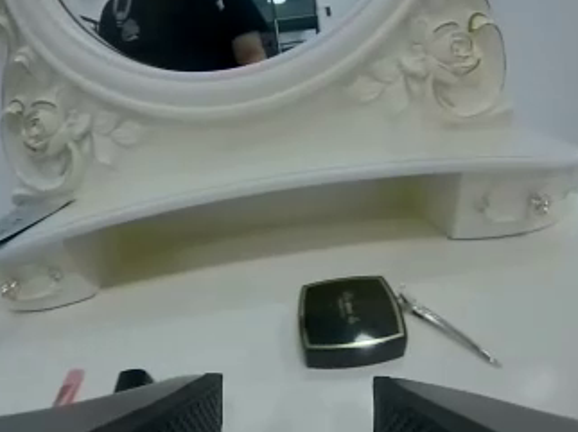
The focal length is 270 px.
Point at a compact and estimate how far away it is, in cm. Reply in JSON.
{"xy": [352, 321], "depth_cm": 16.5}
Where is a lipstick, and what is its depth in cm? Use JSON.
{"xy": [133, 379], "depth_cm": 14.2}
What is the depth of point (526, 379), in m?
0.123
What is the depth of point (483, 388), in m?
0.127
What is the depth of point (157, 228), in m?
0.330
